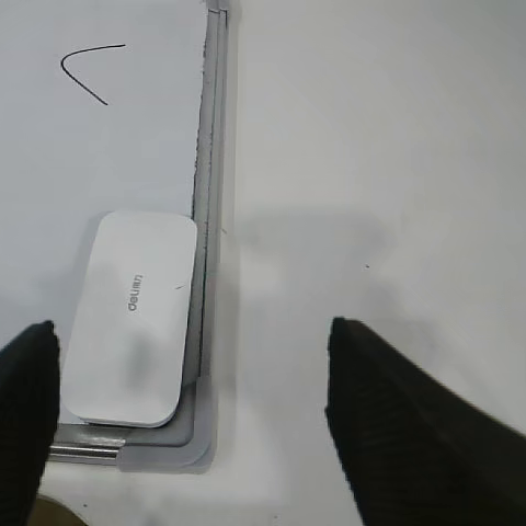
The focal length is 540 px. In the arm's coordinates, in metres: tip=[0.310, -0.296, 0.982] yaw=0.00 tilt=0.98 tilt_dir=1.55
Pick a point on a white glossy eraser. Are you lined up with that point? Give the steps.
White glossy eraser: pixel (122, 372)
Going straight down, the gripper lands at: (175, 483)
Gap right in the picture ≈ -0.028 m
Gap up in the picture ≈ 0.047 m
Picture right, in the arm's axes = (cos(yaw), sin(yaw)) = (cos(0.00), sin(0.00)) = (1.000, 0.000)
Picture up, in the arm's axes = (-sin(yaw), cos(yaw)) = (0.000, 1.000)
Move = gap right × picture right + gap up × picture up = -0.028 × (1.000, 0.000) + 0.047 × (0.000, 1.000) = (-0.028, 0.047) m
Goal = tip + move = (0.310, -0.296) + (-0.028, 0.047) = (0.282, -0.249) m
Distance to move = √((-0.028)² + 0.047²) = 0.055 m
Lined up (within 0.02 m)? 0.055 ≥ 0.02, so no
